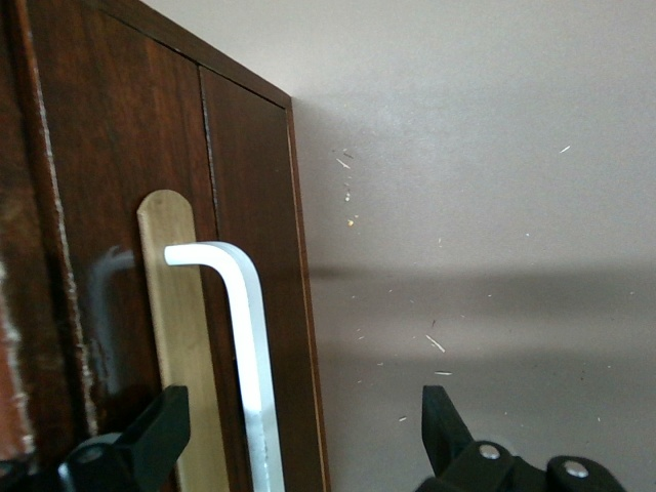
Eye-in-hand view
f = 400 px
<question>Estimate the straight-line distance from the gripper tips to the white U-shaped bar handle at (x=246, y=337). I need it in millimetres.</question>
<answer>43 millimetres.</answer>
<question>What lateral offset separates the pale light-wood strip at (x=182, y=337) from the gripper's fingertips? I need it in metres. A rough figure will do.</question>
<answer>Left: 0.05 metres.</answer>
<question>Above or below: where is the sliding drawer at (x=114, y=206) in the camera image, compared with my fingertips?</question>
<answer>Above.</answer>
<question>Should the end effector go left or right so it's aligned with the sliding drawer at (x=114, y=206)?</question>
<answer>Left.</answer>
